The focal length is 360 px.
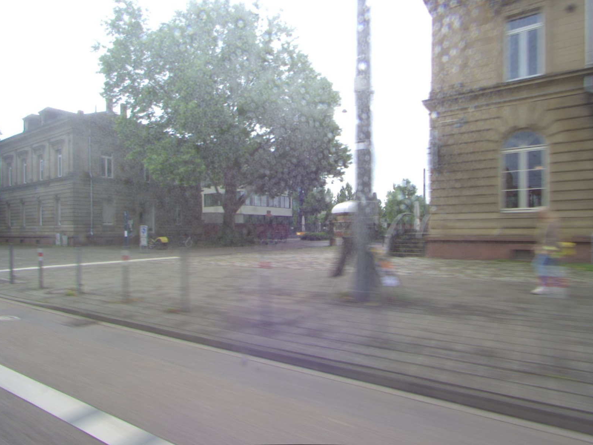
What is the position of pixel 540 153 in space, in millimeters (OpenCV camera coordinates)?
(10084, -2734, 15013)

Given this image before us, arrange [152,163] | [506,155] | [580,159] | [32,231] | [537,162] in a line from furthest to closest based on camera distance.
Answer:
[32,231], [152,163], [537,162], [506,155], [580,159]

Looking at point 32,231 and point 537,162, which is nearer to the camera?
point 537,162

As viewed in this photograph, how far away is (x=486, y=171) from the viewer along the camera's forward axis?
42.5ft

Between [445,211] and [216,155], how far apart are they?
18.8 metres

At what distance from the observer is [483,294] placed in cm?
729

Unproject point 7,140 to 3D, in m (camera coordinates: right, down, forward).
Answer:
(-28.24, -7.67, 35.84)

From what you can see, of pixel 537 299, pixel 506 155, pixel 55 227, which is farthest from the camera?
pixel 55 227

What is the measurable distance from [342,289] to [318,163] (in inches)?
962

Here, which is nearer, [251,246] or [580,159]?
[580,159]

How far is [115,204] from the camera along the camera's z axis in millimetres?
31736

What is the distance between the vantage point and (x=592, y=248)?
11.2 m

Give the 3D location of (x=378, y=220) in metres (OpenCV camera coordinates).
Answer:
(1.56, -0.05, 6.95)

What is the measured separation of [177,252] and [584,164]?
21.6 m

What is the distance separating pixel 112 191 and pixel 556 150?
102 ft

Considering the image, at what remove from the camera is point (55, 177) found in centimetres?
3104

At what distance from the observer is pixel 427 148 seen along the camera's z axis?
14182 mm

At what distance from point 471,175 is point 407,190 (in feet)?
127

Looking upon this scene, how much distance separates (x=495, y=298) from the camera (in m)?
7.02

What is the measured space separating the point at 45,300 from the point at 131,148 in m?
28.2

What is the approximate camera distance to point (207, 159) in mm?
27903

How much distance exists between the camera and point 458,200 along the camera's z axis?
13463 mm

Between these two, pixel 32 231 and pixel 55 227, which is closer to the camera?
pixel 55 227
